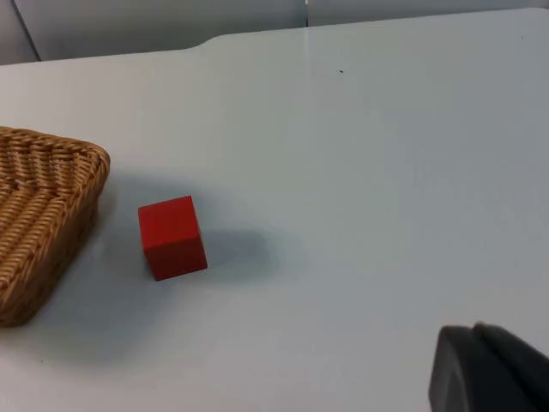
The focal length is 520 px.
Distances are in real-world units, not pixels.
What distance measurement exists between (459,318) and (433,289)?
0.03 meters

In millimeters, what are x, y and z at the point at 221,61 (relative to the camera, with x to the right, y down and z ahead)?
(-70, -215, 708)

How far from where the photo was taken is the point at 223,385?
406 millimetres

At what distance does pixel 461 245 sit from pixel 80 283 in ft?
1.14

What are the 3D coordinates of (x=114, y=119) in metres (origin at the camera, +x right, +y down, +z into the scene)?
(-0.192, -0.122, 0.635)

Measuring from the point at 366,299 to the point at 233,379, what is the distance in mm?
130

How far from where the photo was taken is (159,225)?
0.45 m

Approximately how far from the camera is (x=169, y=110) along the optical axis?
642mm

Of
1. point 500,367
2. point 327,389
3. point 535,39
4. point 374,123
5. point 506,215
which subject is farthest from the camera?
point 535,39

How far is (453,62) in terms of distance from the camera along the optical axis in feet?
2.22

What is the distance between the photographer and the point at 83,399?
1.328ft

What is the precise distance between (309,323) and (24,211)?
0.30 meters

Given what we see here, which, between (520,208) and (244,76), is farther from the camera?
(244,76)

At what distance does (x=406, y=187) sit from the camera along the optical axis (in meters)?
0.53

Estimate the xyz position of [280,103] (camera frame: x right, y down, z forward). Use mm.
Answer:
(8, -144, 639)

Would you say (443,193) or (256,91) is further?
(256,91)

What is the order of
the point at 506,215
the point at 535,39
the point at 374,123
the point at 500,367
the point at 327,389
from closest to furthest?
1. the point at 500,367
2. the point at 327,389
3. the point at 506,215
4. the point at 374,123
5. the point at 535,39

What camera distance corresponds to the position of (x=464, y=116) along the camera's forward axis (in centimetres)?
60.2

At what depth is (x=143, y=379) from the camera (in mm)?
413

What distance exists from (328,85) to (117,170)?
278mm

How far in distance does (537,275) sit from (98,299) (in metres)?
0.38

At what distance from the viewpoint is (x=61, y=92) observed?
0.68m
